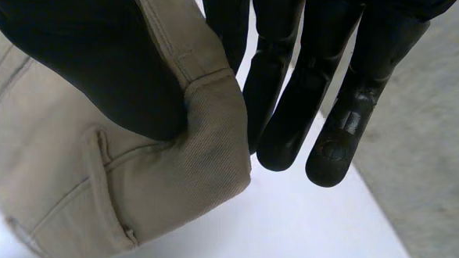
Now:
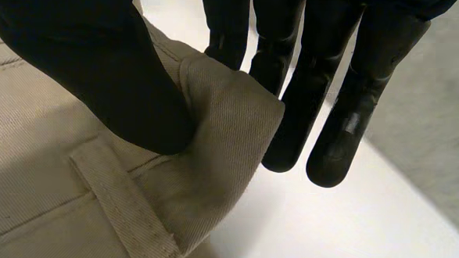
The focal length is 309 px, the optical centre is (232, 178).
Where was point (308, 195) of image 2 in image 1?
[295, 226]
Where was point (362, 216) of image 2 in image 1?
[334, 250]
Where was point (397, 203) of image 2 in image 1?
[372, 245]
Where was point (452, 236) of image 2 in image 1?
out of view
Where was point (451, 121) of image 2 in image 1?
[437, 189]
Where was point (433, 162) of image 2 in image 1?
[416, 218]
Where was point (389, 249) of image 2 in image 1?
out of view
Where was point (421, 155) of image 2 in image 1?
[407, 210]
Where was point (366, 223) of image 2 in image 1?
[336, 256]
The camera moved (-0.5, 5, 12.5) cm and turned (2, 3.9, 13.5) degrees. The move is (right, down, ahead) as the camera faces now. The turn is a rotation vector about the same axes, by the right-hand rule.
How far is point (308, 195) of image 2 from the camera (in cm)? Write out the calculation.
In image 1: (295, 226)
Lens distortion: small
Corrected for the turn = (295, 226) rotated by (-2, -3.9, -13.5) degrees = (284, 223)
Shift in y = 223 - 195 = 28 px
Pixels from centre = 223 - 178 = 45 px
Depth = (focal length * move down - pixels from centre * move ahead) / shift = (309 * 5 - 45 * 12.5) / 28 = (1545 - 562.5) / 28 = 982.5 / 28 = 35.1 cm
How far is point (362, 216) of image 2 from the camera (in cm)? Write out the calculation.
In image 1: (334, 250)
Lens distortion: small
Corrected for the turn = (334, 250) rotated by (-2, -3.9, -13.5) degrees = (327, 237)
Shift in x = 327 - 362 = -35 px
Pixels from centre = 327 - 232 = 95 px
Depth = (focal length * move right - pixels from centre * move ahead) / shift = (309 * (-0.5) - 95 * 12.5) / (-35) = (-154.5 - 1187.5) / (-35) = -1342 / (-35) = 38.3 cm
